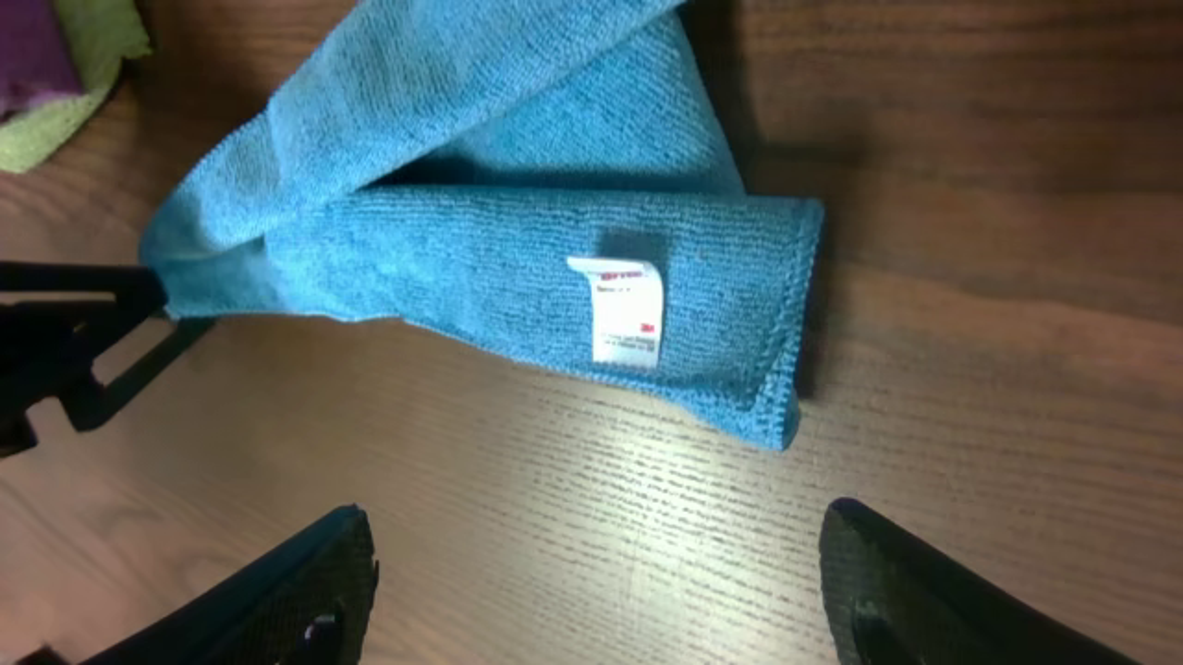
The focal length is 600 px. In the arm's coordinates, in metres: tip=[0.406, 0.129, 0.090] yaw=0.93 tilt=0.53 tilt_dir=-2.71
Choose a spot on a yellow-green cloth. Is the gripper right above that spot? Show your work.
Yellow-green cloth: at (104, 34)
Where the gripper would land: (703, 429)
Offset right in the image ≈ -0.299 m
Offset up in the image ≈ 0.135 m
Image right, in the arm's axes = (cos(yaw), sin(yaw)) = (cos(0.93), sin(0.93)) = (0.598, 0.802)
Image up, in the arm's axes = (-sin(yaw), cos(yaw)) = (-0.802, 0.598)
Move = offset right · image right + offset up · image up = -0.299 · (0.598, 0.802) + 0.135 · (-0.802, 0.598) = (-0.287, -0.159) m
Target = tip + move = (0.406, 0.129) + (-0.287, -0.159) = (0.119, -0.030) m
Distance to move = √((-0.287)² + (-0.159)²) = 0.328 m
Lined up (within 0.02 m)? 0.328 ≥ 0.02, so no
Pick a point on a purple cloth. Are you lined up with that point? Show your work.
Purple cloth: at (39, 76)
Where the gripper would land: (703, 429)
Offset right in the image ≈ -0.320 m
Offset up in the image ≈ 0.114 m
Image right, in the arm's axes = (cos(yaw), sin(yaw)) = (cos(0.93), sin(0.93)) = (0.598, 0.802)
Image up, in the arm's axes = (-sin(yaw), cos(yaw)) = (-0.802, 0.598)
Move = offset right · image right + offset up · image up = -0.320 · (0.598, 0.802) + 0.114 · (-0.802, 0.598) = (-0.283, -0.188) m
Target = tip + move = (0.406, 0.129) + (-0.283, -0.188) = (0.123, -0.059) m
Distance to move = √((-0.283)² + (-0.188)²) = 0.340 m
Lined up (within 0.02 m)? 0.340 ≥ 0.02, so no
